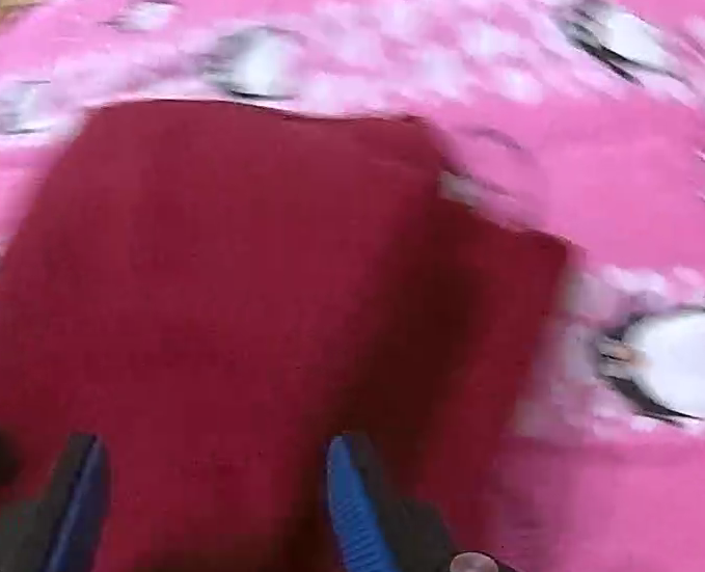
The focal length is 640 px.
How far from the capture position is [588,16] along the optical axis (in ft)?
0.832

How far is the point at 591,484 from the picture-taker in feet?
0.609

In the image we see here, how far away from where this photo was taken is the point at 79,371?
181 millimetres

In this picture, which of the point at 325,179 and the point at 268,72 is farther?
the point at 268,72

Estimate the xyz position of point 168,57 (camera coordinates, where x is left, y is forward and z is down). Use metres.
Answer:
(0.104, 0.348, -0.135)

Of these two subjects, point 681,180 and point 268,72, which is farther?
point 268,72

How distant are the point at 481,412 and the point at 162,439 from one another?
0.295 ft

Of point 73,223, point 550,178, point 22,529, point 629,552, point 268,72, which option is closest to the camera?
point 22,529

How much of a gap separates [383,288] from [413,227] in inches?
0.80

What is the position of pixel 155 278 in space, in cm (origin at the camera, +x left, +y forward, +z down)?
(6.1, 19.1, -0.2)

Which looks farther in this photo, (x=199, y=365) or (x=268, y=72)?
(x=268, y=72)

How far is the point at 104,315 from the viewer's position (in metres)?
0.188

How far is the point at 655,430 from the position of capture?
18.9 centimetres

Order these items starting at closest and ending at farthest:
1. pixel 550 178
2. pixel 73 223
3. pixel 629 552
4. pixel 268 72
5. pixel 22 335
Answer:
pixel 629 552, pixel 22 335, pixel 73 223, pixel 550 178, pixel 268 72

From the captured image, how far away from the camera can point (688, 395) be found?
0.631ft

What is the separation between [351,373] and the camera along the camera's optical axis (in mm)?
166

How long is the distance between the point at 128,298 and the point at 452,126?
0.507 feet

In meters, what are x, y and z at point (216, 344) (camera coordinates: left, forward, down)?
(0.038, 0.175, 0.016)

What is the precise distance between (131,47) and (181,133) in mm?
187

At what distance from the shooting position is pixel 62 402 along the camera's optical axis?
6.98 inches

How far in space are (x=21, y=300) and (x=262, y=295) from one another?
0.089 meters

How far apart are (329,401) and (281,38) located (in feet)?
0.741

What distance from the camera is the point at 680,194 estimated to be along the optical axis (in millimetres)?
219
